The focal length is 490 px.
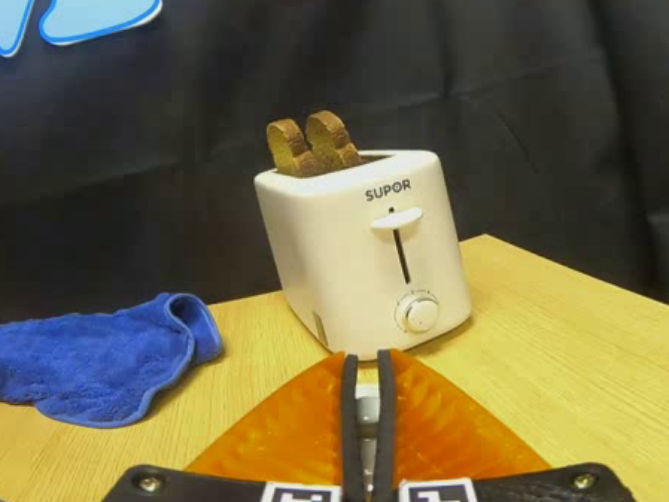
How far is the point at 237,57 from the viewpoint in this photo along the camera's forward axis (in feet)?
1.711

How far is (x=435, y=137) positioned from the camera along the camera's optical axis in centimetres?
62.7

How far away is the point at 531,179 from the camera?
0.592 metres

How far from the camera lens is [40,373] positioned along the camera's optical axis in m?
0.380

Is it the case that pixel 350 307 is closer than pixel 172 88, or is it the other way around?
pixel 350 307

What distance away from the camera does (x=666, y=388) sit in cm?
23.0

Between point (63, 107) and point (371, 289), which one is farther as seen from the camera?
point (63, 107)

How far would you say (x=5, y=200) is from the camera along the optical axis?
487 millimetres

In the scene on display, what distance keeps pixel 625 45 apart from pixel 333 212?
0.391m

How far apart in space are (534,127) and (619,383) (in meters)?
0.418

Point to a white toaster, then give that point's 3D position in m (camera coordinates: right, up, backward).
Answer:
(365, 251), at (0.022, 0.000, -0.340)

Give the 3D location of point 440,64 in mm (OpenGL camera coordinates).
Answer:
(148, 288, -598)

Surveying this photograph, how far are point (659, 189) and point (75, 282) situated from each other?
2.332 feet

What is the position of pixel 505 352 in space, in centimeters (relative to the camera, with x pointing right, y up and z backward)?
(12.6, -9.2, -33.9)

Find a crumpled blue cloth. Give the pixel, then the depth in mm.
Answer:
(67, 359), 407 mm

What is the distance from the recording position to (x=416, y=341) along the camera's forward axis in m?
0.371

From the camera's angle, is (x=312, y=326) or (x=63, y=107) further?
(x=63, y=107)

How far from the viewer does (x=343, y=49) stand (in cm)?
55.8

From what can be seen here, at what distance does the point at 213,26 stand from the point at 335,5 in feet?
0.541
